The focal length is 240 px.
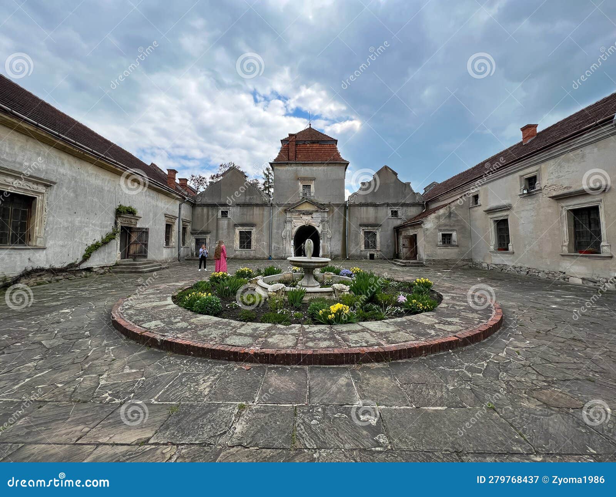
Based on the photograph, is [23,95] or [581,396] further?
[23,95]

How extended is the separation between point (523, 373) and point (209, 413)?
12.3 ft

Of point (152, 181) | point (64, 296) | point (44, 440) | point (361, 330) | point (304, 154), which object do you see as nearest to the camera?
point (44, 440)

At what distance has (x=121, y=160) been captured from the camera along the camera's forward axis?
1495 cm

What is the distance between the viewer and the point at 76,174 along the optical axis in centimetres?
1068

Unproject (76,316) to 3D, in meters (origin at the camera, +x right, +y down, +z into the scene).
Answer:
(-5.06, 1.48, 5.35)

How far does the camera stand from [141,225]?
15.2 m

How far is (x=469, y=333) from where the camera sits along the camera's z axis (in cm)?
400

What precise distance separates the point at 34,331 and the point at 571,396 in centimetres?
800

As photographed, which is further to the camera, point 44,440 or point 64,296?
point 64,296

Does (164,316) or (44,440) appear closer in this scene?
(44,440)

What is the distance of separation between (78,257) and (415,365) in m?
13.9

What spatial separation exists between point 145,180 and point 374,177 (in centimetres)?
1702

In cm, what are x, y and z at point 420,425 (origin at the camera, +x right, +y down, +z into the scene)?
(100, 158, 219)

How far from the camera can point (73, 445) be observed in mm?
1949

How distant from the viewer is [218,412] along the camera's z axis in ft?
7.68

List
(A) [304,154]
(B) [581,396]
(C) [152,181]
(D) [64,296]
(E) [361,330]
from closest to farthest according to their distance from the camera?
(B) [581,396] < (E) [361,330] < (D) [64,296] < (C) [152,181] < (A) [304,154]

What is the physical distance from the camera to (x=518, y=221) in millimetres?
12852

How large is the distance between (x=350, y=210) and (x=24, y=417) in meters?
20.4

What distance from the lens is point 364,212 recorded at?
2105 centimetres

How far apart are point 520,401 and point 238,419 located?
2856 millimetres

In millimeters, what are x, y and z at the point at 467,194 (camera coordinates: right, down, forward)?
(11081, -3738, 17047)

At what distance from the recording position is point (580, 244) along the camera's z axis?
10148mm
